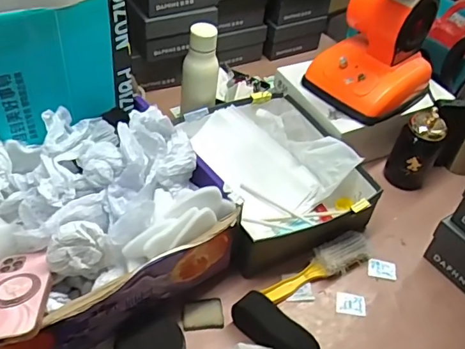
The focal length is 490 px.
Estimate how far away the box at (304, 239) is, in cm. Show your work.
Endpoints: (302, 108), (242, 276)
Real size ~ 31.7 cm
Apparent size = sqrt((302 - 242)**2 + (276 - 108)**2) = 178 px
Depth = focal length * real size / apparent size = 490 * 31.7 / 178 = 87.3 cm
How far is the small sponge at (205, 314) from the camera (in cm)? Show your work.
Endpoints: (182, 314), (223, 314)
Real size ~ 6.0 cm
Apparent size = 223 - 182 = 41 px
Depth = focal length * real size / apparent size = 490 * 6.0 / 41 = 71.7 cm
